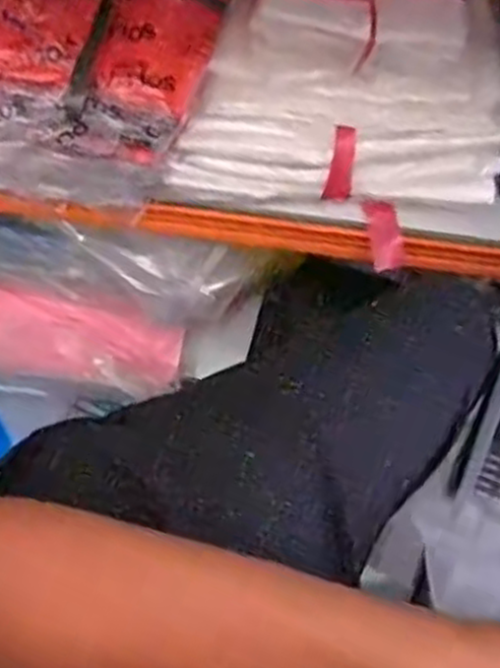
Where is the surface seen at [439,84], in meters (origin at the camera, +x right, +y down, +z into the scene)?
(0.145, -0.192, 0.575)

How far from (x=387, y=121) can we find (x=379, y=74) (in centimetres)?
3.8

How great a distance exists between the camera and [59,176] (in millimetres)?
618

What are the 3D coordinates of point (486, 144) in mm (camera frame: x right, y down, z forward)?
(188, -151, 598)

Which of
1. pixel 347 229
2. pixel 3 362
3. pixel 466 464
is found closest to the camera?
pixel 466 464

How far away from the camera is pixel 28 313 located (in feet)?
2.864

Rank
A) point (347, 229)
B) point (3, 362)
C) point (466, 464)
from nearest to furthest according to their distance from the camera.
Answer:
point (466, 464), point (347, 229), point (3, 362)

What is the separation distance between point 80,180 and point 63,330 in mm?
297

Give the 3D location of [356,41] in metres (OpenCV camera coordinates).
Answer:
(0.080, -0.218, 0.557)

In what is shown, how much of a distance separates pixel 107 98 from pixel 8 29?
0.336 feet

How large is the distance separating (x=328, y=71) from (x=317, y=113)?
3.4cm

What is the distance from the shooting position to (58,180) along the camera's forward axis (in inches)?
24.52

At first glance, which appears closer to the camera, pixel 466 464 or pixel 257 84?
pixel 466 464

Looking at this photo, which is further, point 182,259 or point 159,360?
point 159,360

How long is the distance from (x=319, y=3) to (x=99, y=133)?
0.190 meters

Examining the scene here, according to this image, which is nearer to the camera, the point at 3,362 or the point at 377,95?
the point at 377,95

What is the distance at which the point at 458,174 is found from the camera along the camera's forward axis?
62.2 centimetres

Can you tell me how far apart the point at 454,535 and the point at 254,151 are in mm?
326

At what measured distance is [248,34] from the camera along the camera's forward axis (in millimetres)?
569

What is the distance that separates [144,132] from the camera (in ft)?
1.736

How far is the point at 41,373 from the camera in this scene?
0.875 m

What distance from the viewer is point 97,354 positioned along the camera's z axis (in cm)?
87.1

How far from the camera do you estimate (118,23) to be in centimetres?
54.0
